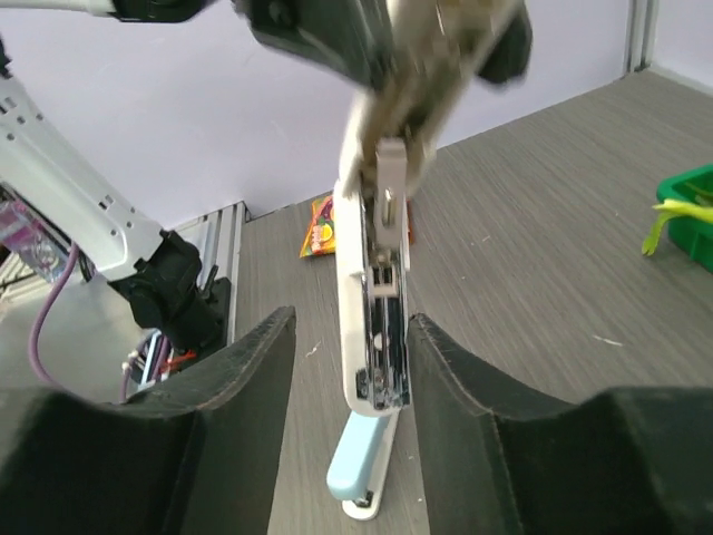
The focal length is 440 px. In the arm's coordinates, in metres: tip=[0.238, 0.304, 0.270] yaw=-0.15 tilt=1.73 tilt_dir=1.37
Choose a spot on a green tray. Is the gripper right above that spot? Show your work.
Green tray: at (689, 233)
Spot straight below the gripper: (381, 389)
Error right in the image ≈ 0.260 m
Error up in the image ≈ 0.218 m
Image right, in the arm's axes = (cos(yaw), sin(yaw)) = (cos(-0.15), sin(-0.15)) = (0.989, -0.149)
Image up, in the arm's axes = (-sin(yaw), cos(yaw)) = (0.149, 0.989)
Move = error right · image right + error up · image up = 0.260 · (0.989, -0.149) + 0.218 · (0.149, 0.989) = (0.290, 0.177) m
New position = tip + move = (0.238, 0.304) + (0.290, 0.177) = (0.528, 0.481) m
Length of the move = √(0.290² + 0.177²) = 0.340 m
Lined up (within 0.02 m)? 0.340 ≥ 0.02, so no
